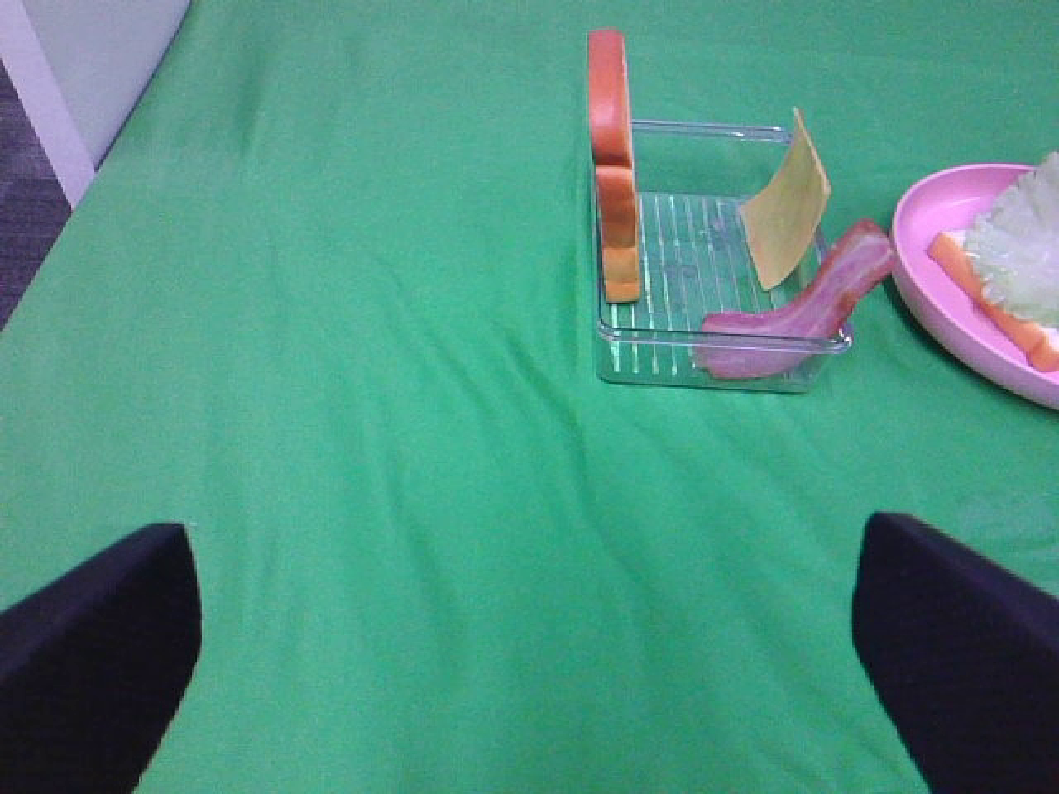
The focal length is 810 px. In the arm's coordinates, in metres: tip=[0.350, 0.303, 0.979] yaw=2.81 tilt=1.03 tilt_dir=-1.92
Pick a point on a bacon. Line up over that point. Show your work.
Bacon: at (862, 257)
Spot straight below the gripper: below the image
Error right in the image ~ 0.186 m
Error up in the image ~ 0.256 m
Image right, in the arm's axes = (cos(yaw), sin(yaw)) = (cos(2.81), sin(2.81)) = (-0.946, 0.326)
Image up, in the arm's axes = (-sin(yaw), cos(yaw)) = (-0.326, -0.946)
Move = error right * image right + error up * image up = 0.186 * (-0.946, 0.326) + 0.256 * (-0.326, -0.946) = (-0.259, -0.182) m
Goal = tip + move = (0.350, 0.303) + (-0.259, -0.182) = (0.091, 0.121) m
Distance to move = sqrt((-0.259)**2 + (-0.182)**2) = 0.317 m
Lined up before moving (within 0.02 m)? 0.317 >= 0.02, so no
